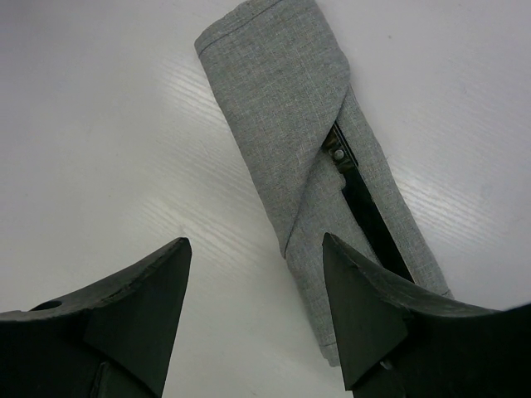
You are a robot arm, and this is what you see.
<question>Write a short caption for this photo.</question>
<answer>Dark-handled object partly wrapped in grey cloth</answer>
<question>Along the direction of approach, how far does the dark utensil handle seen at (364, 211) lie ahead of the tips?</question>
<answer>2.1 inches</answer>
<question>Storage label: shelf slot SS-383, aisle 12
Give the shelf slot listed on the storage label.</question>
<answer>SS-383</answer>
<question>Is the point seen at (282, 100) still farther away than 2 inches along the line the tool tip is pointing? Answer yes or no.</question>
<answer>yes</answer>
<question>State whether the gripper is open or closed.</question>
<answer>Open</answer>
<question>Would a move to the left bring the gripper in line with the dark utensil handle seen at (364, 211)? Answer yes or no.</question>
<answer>no</answer>
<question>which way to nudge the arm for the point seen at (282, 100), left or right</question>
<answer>right</answer>
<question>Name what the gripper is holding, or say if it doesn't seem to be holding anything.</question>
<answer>Nothing</answer>
